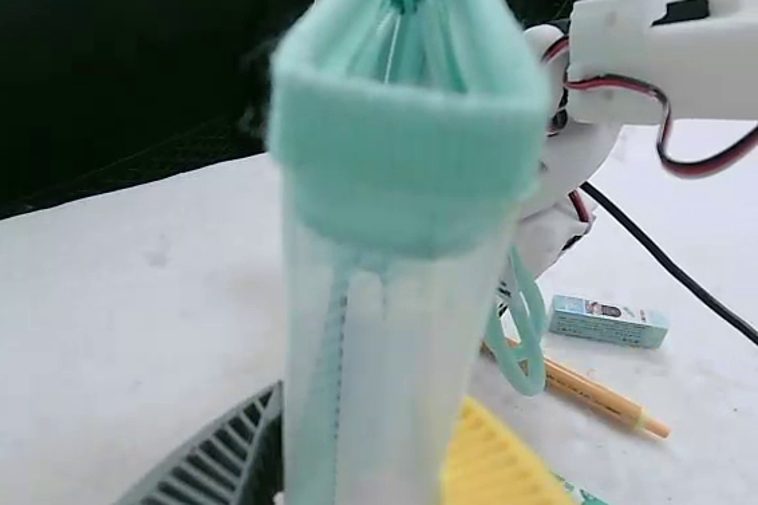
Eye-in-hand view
gripper aperture needed for the small teal-and-white box in cm?
1.9 cm

So how far away from us is the small teal-and-white box in this picture in cm?
31.1 cm

